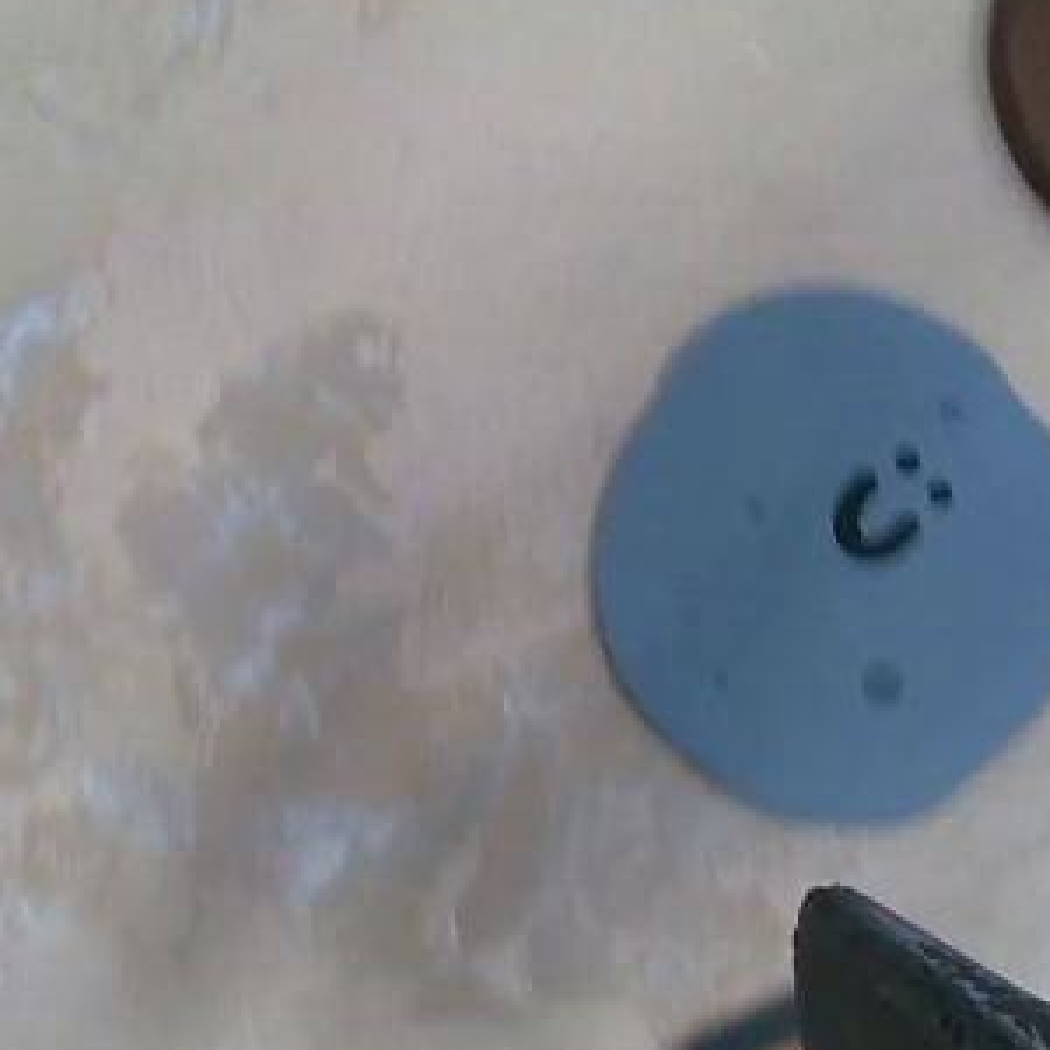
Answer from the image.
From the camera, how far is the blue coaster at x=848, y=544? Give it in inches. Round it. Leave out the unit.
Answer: 9
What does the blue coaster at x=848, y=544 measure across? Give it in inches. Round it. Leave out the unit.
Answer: 3
